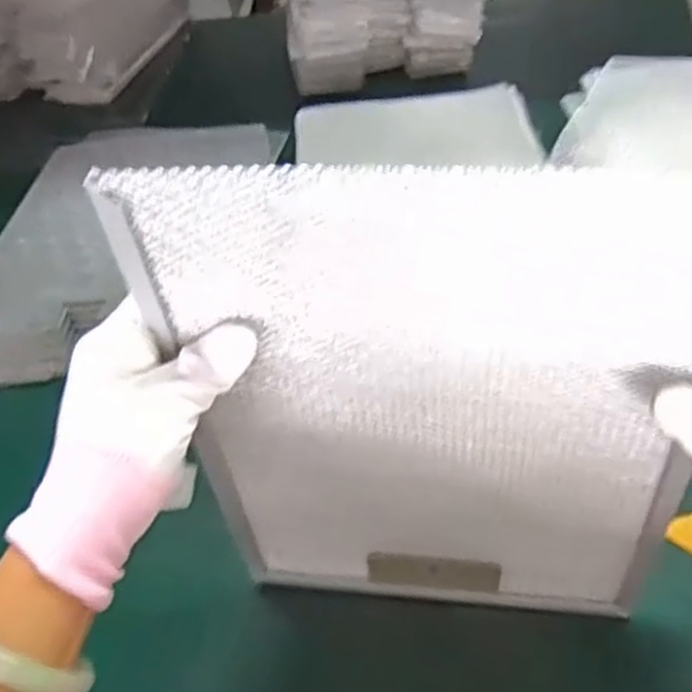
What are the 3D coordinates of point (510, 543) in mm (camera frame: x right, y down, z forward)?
(103, 123, 474)

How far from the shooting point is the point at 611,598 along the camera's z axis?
48.0cm

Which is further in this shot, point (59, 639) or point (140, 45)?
point (140, 45)

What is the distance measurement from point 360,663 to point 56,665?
26.4cm

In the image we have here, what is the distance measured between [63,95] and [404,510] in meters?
0.95

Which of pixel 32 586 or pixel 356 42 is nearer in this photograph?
pixel 32 586

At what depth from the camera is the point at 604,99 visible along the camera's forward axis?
80.6cm

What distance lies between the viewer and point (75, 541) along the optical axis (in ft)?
1.04

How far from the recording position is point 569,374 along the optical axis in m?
0.34

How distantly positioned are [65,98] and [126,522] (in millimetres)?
988

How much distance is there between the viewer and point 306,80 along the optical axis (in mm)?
1070

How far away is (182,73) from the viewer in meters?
1.22

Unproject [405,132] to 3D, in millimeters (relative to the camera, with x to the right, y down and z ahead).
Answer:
(70, -252, 888)

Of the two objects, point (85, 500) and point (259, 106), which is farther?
point (259, 106)

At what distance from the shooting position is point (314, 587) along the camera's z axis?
52.4cm

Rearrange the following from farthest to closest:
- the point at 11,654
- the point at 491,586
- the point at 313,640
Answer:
the point at 313,640, the point at 491,586, the point at 11,654

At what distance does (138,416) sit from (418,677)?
0.32 metres

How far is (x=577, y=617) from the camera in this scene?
49.3 cm

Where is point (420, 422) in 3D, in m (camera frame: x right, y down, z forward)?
(0.037, 0.038, 0.378)

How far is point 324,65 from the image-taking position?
1.07 metres

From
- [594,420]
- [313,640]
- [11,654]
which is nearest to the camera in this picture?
[11,654]

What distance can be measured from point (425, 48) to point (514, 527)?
0.82 metres

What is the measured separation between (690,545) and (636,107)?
18.98 inches
